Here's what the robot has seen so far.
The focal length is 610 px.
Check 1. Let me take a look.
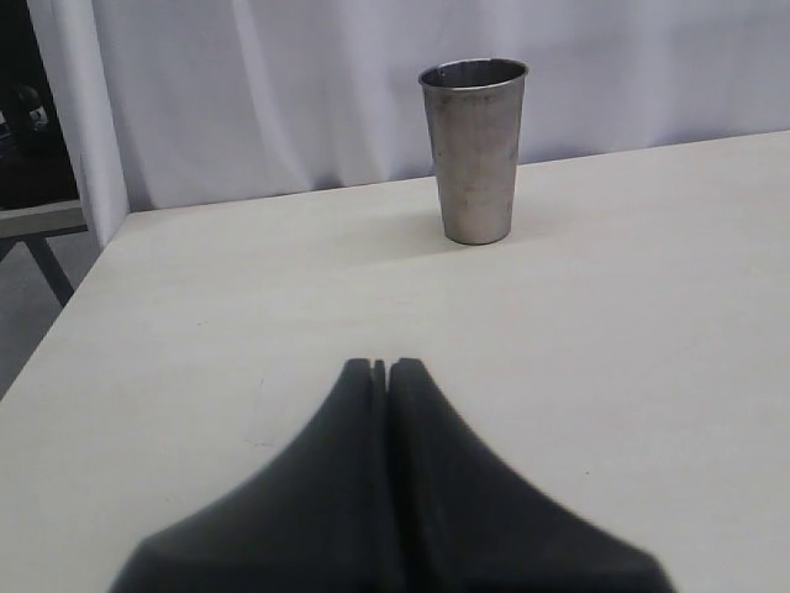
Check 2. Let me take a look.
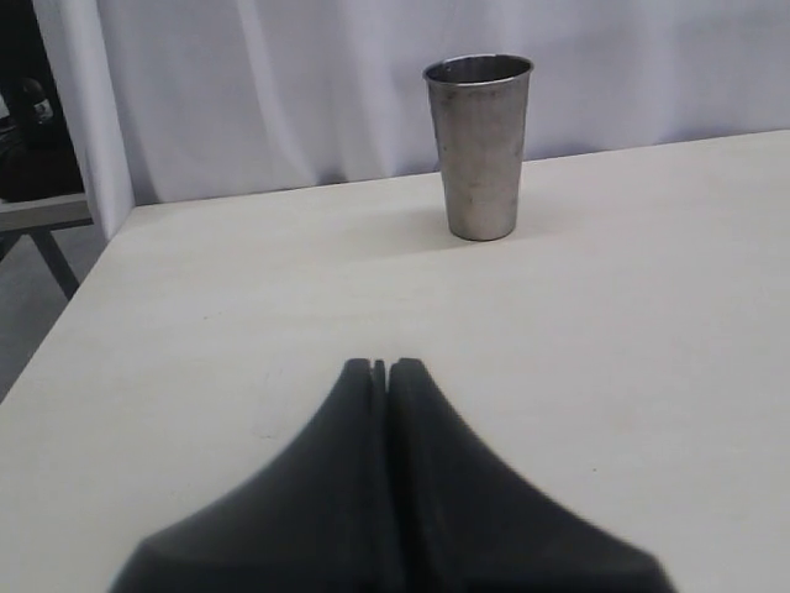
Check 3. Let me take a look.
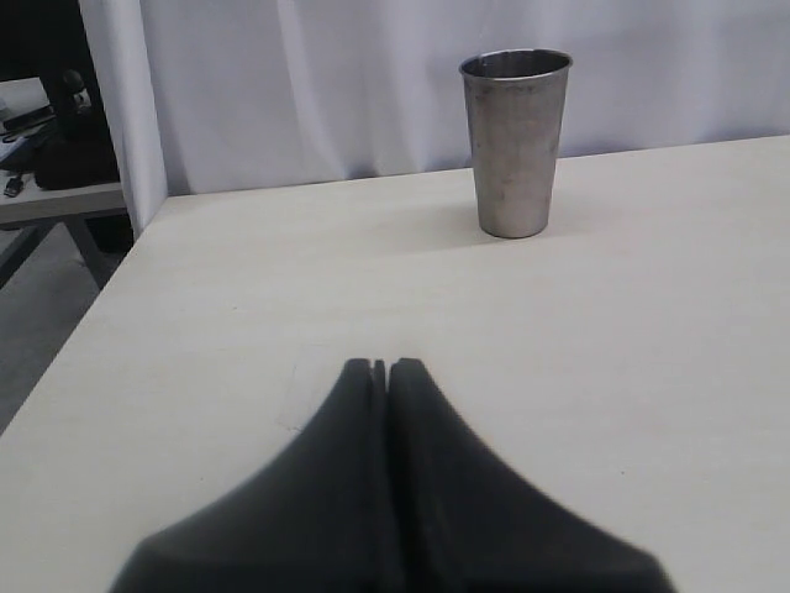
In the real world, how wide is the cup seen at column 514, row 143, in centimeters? I'd say 7.1 centimeters.
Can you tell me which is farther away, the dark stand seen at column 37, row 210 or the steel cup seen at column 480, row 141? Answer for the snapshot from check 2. The farther one is the dark stand.
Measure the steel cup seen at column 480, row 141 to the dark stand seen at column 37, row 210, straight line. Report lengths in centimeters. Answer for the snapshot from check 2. The distance is about 60.0 centimeters.
